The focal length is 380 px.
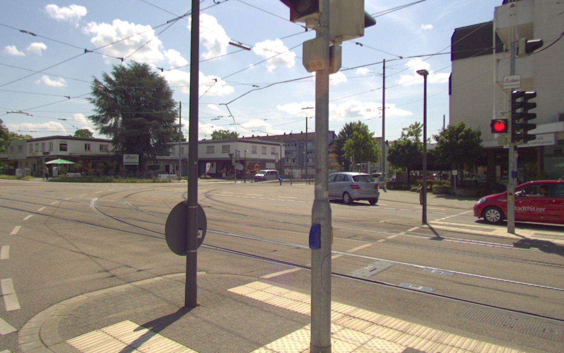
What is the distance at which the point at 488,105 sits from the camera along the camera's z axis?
1154 inches

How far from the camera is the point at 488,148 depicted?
29.3 meters

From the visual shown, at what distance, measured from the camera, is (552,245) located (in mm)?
8763

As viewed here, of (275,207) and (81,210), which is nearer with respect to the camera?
(81,210)

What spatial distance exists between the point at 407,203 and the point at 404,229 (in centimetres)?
1090

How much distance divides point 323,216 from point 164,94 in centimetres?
5547

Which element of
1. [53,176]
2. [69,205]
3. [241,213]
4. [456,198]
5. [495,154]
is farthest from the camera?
[53,176]

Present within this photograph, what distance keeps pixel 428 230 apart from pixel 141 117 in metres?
56.0

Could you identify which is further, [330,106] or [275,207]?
[275,207]

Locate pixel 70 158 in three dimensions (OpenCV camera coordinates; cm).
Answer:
(-3708, -305, 6488)

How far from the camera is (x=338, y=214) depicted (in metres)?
14.3

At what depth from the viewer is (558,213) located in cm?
1208

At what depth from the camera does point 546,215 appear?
12270mm

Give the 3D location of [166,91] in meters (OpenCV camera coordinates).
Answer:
(-19.29, -13.74, 62.36)

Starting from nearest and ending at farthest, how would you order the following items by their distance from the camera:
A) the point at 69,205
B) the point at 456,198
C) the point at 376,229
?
the point at 376,229 → the point at 69,205 → the point at 456,198

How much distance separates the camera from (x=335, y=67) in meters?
3.04

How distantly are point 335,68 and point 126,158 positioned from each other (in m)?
61.5

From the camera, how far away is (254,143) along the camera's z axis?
70760 millimetres

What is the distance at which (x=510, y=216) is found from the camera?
12.8 meters

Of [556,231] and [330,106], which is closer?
[330,106]

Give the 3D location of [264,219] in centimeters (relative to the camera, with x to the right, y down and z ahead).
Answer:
(-58, 132, 1225)

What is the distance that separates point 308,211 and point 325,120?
12259mm

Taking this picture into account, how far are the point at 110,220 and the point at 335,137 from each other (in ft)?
33.0
